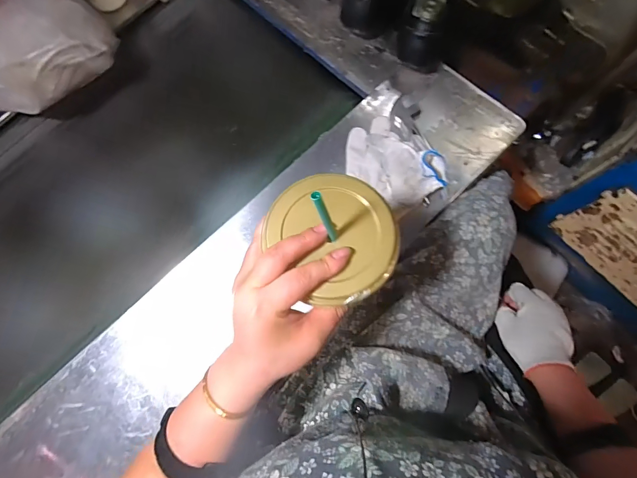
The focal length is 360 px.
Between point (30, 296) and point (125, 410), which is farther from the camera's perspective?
point (30, 296)

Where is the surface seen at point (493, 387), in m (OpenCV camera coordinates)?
(0.228, 0.193, 0.466)

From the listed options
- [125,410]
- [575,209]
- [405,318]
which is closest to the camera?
[405,318]

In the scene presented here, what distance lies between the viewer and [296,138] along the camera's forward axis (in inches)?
24.58

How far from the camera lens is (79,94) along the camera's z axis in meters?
0.70

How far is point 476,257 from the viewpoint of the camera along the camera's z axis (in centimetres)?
49.1

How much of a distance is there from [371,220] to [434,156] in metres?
0.29

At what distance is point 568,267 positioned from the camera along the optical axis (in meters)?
1.07

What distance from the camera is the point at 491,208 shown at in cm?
50.5

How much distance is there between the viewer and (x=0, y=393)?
0.64 metres

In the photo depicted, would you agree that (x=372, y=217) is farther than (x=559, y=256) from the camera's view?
No

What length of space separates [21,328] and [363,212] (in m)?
0.72

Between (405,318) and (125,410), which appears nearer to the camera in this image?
(405,318)

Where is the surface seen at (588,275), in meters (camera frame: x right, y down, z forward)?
(0.799, 0.108, 1.061)

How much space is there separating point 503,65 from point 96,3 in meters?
0.81

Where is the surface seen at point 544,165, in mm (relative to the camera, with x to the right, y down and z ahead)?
(602, -197, 958)

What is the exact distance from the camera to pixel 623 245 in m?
0.85

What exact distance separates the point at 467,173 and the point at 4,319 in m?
0.86

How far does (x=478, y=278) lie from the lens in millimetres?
481

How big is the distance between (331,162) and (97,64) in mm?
420

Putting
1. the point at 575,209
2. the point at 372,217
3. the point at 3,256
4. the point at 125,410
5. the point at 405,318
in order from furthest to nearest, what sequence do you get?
the point at 575,209
the point at 3,256
the point at 125,410
the point at 405,318
the point at 372,217

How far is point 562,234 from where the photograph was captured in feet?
3.32

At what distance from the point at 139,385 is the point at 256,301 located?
37.3cm
